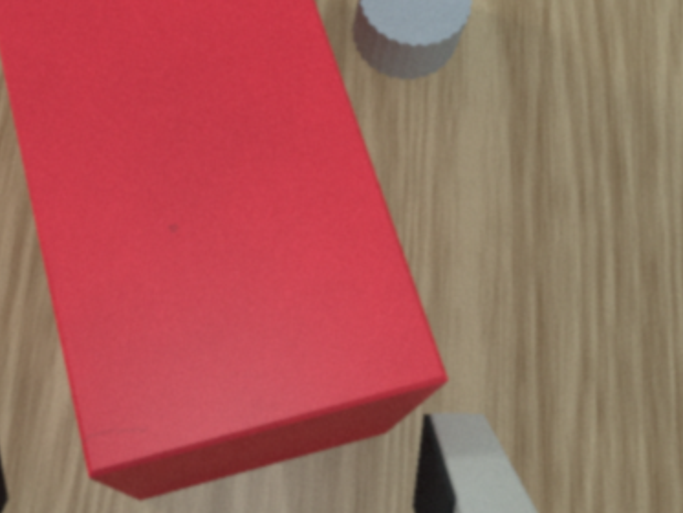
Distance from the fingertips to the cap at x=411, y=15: 4.4 inches.
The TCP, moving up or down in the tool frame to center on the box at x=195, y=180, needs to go 1.7 inches up.
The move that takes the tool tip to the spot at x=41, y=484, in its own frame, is 1.4 inches to the left, 1.0 inches down and 0.8 inches forward.
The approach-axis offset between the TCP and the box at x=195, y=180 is 0.5 inches.
